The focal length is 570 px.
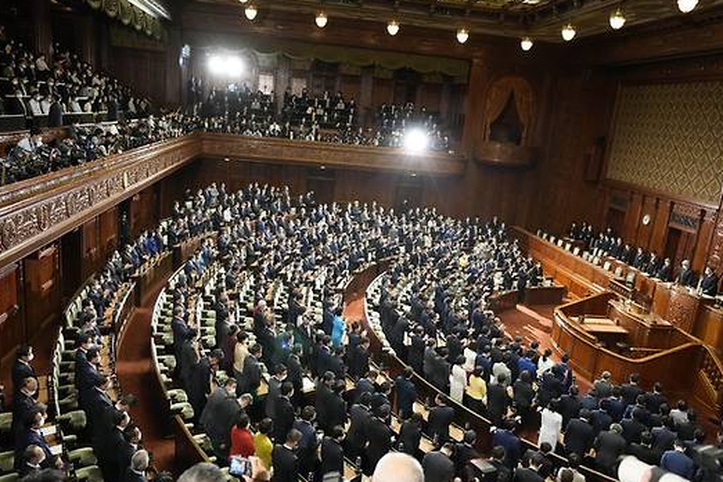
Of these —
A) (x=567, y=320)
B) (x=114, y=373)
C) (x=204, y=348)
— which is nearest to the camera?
(x=114, y=373)

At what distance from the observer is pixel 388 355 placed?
9.00 m

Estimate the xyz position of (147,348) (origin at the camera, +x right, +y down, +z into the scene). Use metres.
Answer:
(-3.25, 1.63, 8.49)

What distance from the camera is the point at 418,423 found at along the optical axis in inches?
230

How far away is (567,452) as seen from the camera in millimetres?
6388

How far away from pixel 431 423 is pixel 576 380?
5247mm

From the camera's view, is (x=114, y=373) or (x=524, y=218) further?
(x=524, y=218)

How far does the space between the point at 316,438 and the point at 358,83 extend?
17.3 m

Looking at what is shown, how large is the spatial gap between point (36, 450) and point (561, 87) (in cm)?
1965

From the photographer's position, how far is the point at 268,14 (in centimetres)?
1830

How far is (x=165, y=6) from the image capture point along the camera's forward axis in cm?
1580

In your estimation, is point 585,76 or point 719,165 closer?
point 719,165

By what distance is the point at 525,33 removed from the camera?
17310 millimetres

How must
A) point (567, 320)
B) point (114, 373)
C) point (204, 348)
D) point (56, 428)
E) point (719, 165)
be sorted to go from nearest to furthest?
point (56, 428), point (114, 373), point (204, 348), point (567, 320), point (719, 165)

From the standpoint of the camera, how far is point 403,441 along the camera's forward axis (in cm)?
576

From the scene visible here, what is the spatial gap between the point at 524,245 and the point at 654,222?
414 centimetres

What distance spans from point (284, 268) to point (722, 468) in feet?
35.2

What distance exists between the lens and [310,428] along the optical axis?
5300 millimetres

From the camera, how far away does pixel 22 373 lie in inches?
223

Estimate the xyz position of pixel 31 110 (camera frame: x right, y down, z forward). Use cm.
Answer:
(-514, -203, 880)

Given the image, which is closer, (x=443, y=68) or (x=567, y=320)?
(x=567, y=320)

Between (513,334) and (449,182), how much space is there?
887 cm

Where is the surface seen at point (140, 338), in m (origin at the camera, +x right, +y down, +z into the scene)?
(-3.47, 1.54, 8.80)
